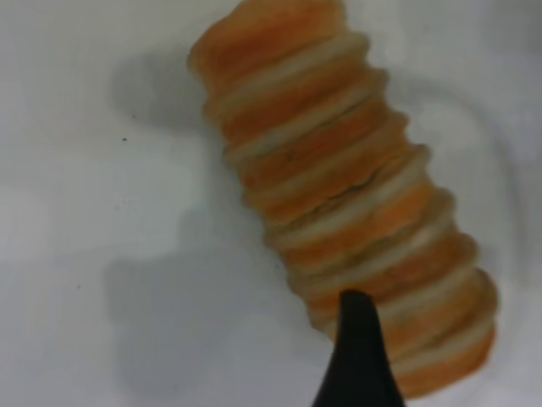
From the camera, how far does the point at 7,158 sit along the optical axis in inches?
7.67

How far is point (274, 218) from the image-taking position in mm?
170

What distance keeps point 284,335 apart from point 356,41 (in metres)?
0.116

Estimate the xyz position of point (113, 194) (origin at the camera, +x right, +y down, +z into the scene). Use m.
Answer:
(-0.062, -0.006, 0.200)

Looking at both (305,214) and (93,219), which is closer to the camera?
(305,214)

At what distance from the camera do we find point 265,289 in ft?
0.686

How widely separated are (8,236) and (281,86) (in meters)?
0.120

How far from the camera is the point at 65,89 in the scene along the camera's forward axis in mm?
194

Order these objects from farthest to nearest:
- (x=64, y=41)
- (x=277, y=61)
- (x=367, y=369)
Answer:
(x=64, y=41), (x=277, y=61), (x=367, y=369)

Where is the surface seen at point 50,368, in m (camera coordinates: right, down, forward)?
(-0.089, 0.062, 0.205)

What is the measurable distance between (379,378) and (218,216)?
0.408ft

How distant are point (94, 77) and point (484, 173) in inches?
6.17

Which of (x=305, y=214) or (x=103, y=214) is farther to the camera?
(x=103, y=214)

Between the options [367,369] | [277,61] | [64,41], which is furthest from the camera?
[64,41]

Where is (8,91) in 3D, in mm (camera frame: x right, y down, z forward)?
(-98, -43, 192)

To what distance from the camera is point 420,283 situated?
16.6cm

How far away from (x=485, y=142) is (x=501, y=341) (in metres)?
0.084

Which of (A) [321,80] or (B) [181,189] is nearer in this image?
(A) [321,80]

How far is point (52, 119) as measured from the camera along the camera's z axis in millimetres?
195

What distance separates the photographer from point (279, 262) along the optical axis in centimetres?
20.8

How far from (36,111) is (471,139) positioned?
0.168 m

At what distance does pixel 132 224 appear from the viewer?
0.661 ft

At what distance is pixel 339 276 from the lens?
168 mm
